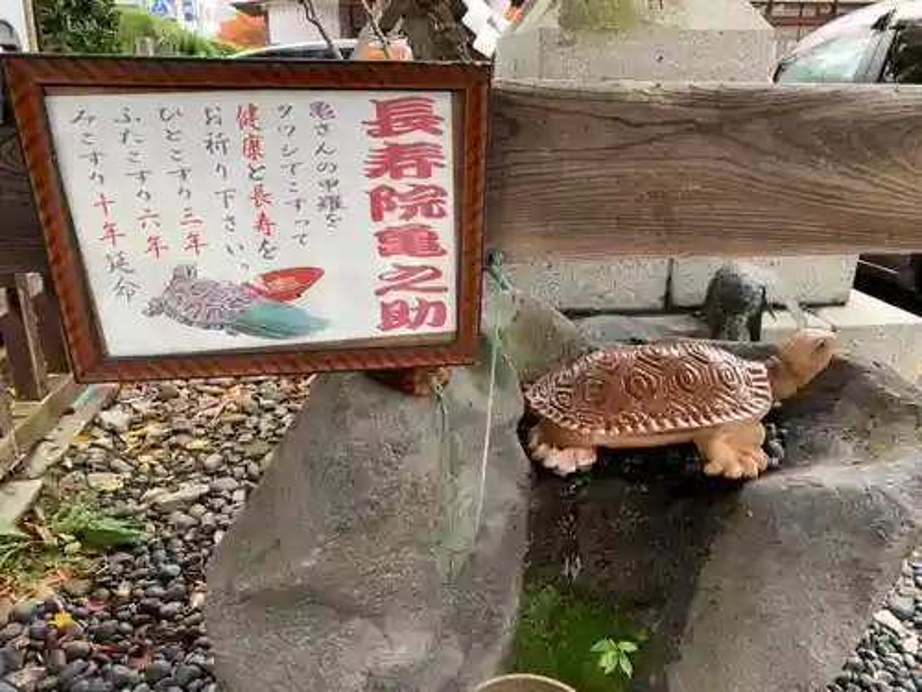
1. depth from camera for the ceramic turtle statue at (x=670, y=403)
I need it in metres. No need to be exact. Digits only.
1.3
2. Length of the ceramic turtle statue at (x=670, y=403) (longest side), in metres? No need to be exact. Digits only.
0.3
